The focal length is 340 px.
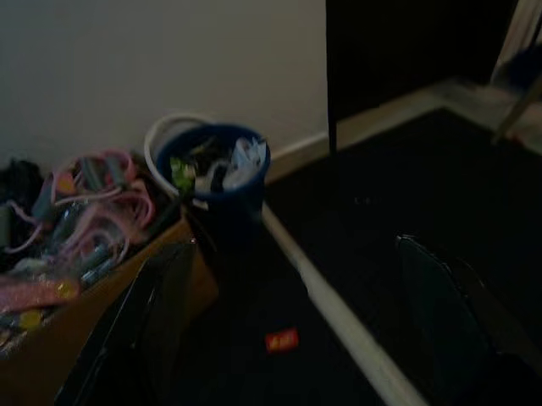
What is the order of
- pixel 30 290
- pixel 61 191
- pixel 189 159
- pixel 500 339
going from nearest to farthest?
pixel 500 339, pixel 30 290, pixel 61 191, pixel 189 159

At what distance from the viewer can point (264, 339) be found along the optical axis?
2.870ft

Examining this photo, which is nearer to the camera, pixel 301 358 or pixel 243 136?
pixel 301 358

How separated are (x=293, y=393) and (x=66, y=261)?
0.566 metres

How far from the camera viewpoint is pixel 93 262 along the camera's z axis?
2.282ft

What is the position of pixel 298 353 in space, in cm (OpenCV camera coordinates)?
(6.7, 37.4, 83.3)

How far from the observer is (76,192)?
2.545ft

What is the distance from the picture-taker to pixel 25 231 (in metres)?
0.768

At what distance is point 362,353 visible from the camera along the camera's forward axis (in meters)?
0.807

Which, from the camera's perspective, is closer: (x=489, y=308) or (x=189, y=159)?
(x=489, y=308)

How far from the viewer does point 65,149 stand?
926 mm

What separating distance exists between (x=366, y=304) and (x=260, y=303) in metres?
0.280

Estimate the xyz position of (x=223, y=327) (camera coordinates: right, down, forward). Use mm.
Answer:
(-123, 344, 917)

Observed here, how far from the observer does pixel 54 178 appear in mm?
751

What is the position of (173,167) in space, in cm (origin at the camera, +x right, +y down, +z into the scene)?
(-26.2, -8.1, 93.5)

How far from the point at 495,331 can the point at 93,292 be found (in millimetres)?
722

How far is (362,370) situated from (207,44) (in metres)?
0.898

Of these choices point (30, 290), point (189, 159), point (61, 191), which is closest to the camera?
point (30, 290)

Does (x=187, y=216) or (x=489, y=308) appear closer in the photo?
(x=489, y=308)

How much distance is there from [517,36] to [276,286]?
147.7 cm

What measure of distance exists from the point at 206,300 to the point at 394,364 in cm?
49.7

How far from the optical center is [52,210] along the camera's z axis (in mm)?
742

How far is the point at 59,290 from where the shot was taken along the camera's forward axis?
0.638m
